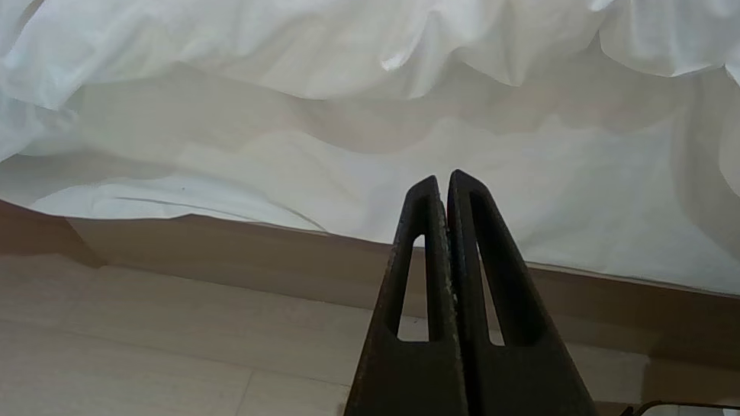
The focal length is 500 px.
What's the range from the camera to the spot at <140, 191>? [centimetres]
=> approximately 59.4 cm
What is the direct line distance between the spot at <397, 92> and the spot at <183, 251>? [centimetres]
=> approximately 51.1 cm
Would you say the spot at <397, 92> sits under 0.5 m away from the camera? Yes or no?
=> yes
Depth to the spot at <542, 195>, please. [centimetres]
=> approximately 43.1 cm
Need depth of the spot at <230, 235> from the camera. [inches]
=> approximately 26.0 in
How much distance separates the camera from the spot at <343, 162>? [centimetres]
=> approximately 46.6 cm
